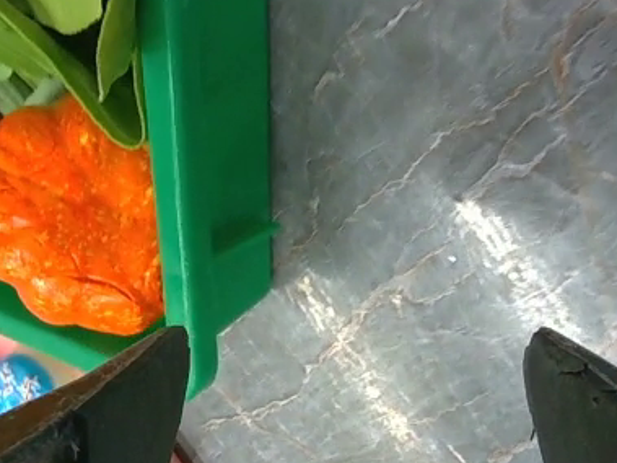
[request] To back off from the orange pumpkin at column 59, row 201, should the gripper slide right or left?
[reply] right
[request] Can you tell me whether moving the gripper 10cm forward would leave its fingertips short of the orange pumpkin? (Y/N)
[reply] N
